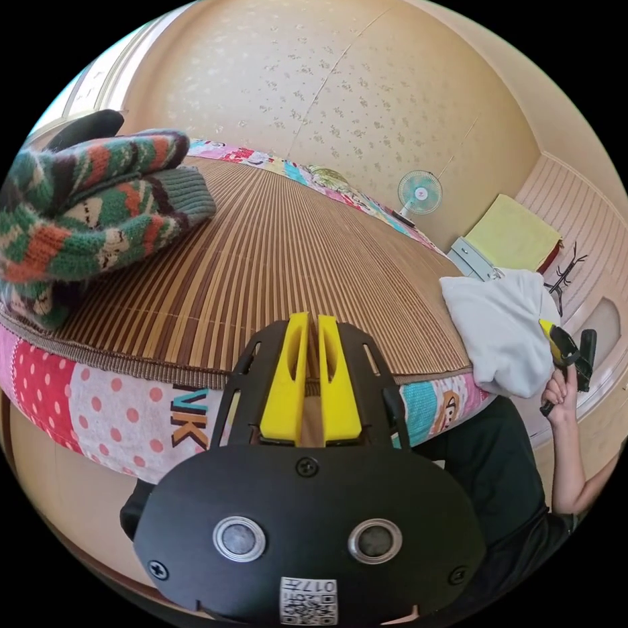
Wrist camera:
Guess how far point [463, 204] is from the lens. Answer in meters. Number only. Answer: 1.756
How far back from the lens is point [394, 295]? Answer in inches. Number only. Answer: 14.4
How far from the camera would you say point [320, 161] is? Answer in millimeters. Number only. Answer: 1390
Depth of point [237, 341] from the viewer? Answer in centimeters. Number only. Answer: 14.9
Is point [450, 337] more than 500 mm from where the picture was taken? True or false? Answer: false
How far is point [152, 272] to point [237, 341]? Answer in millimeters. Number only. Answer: 122
